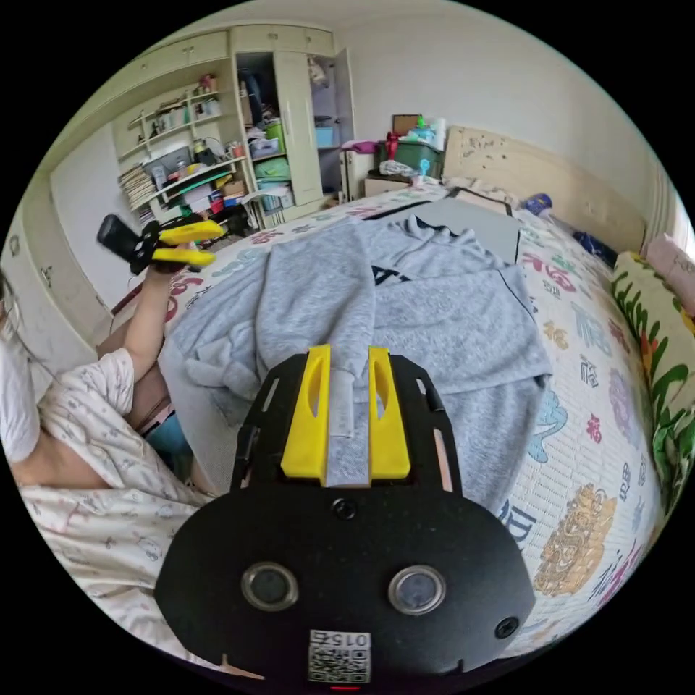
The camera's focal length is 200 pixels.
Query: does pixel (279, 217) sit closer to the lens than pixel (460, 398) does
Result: no
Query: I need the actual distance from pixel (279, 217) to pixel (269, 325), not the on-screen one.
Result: ~307.5 centimetres
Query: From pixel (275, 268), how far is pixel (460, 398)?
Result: ~50.2 centimetres
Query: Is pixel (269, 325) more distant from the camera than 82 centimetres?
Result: no
